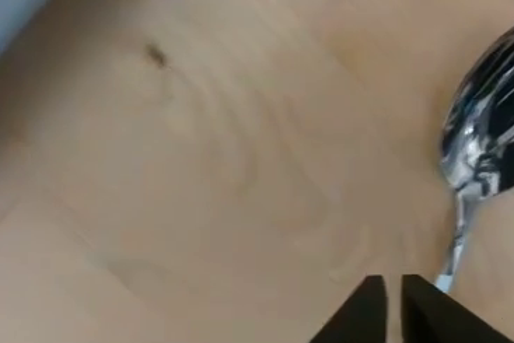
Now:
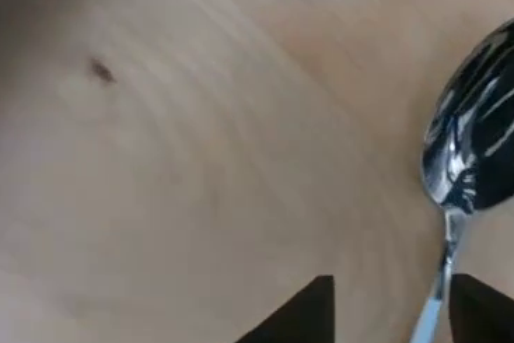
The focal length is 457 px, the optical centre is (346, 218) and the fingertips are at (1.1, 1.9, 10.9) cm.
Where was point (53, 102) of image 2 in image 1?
[113, 82]
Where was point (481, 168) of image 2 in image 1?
[495, 153]
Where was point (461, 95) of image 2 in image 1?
[478, 86]
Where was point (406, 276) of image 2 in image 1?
[421, 253]
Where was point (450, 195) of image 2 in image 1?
[465, 177]
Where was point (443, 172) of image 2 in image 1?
[459, 156]
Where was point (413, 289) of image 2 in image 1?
[426, 265]
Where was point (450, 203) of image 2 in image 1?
[465, 184]
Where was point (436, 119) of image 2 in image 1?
[455, 107]
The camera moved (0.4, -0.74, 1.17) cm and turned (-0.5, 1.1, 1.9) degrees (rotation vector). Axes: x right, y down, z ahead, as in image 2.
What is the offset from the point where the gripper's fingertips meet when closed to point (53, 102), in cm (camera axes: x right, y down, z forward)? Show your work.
Same point in image 1: (113, 82)
Lens distortion: small
Without the rotation = (113, 82) rotated by (0.5, -1.1, -1.9) degrees = (97, 84)
Shift in x = 97 - 53 = 44 px
Pixels from centre = 97 - 346 = -249 px
Depth = (focal length * move right - pixels from centre * move ahead) / shift = (457 * 0.4 - (-249) * 1.17) / 44 = (182.8 - (-291.33)) / 44 = 474.13 / 44 = 10.8 cm
Right of the camera = (x - centre x) * depth / focal length = (53 - 346) * 10.8 / 457 = -6.9 cm
Down from the camera = (y - centre y) * depth / focal length = (102 - 218) * 10.8 / 457 = -2.7 cm
Offset = (right, down, depth) - fingertips = (-6.9, -2.7, 10.8) - (1.1, 1.9, 10.9) = (-8.0, -4.6, -0.1) cm
Is that point where the fingertips would close? no
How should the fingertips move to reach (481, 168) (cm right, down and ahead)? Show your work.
Same point in image 1: (495, 153)
Lens distortion: small
Without the rotation = (495, 153) rotated by (0.5, -1.1, -1.9) degrees = (483, 145)
Shift in y = 145 - 168 = -23 px
Pixels from centre = 145 - 218 = -73 px
Depth = (focal length * move down - pixels from centre * move ahead) / shift = (457 * (-0.74) - (-73) * 1.17) / (-23) = (-338.18 - (-85.41)) / (-23) = -252.77 / (-23) = 11.0 cm
Right of the camera = (x - centre x) * depth / focal length = (481 - 346) * 11.0 / 457 = 3.2 cm
Down from the camera = (y - centre y) * depth / focal length = (168 - 218) * 11.0 / 457 = -1.2 cm
Offset = (right, down, depth) - fingertips = (3.2, -1.2, 11.0) - (1.1, 1.9, 10.9) = (2.1, -3.1, 0.1) cm
Is that point where the fingertips would close? no
